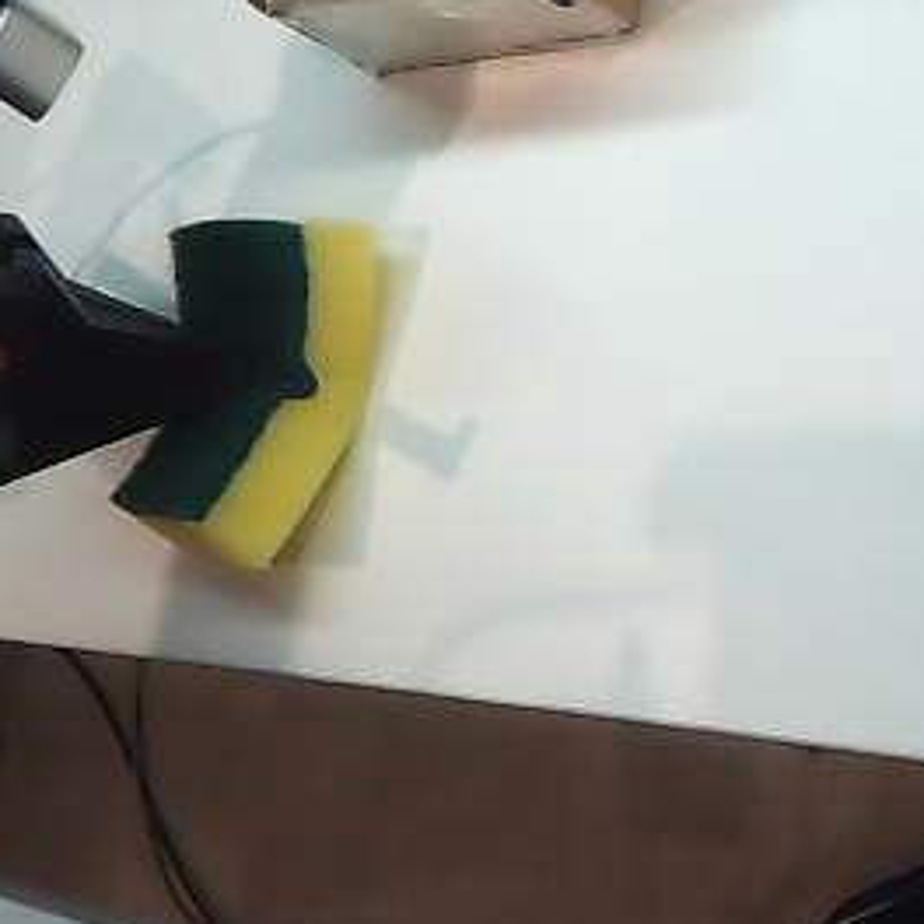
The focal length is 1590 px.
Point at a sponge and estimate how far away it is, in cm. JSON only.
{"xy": [288, 295], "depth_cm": 46.4}
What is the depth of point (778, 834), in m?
1.207
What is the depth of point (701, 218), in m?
0.396
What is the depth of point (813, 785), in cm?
119.6
